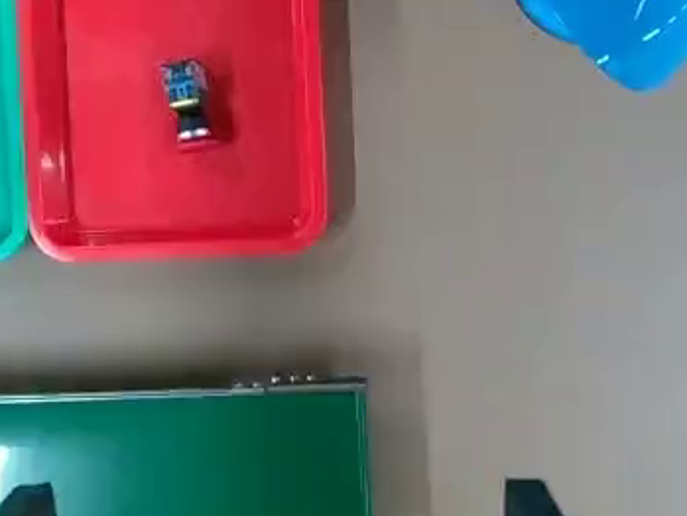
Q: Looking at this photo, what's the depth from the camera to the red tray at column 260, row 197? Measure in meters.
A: Approximately 0.673 m.
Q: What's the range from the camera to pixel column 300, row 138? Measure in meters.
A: I'd estimate 0.657 m.
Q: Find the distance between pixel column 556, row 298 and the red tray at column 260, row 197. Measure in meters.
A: Roughly 0.273 m.
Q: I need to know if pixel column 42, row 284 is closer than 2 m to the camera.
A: yep
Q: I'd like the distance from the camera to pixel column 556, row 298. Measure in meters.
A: The camera is 0.669 m from pixel column 556, row 298.
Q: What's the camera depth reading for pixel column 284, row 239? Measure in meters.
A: Roughly 0.646 m.
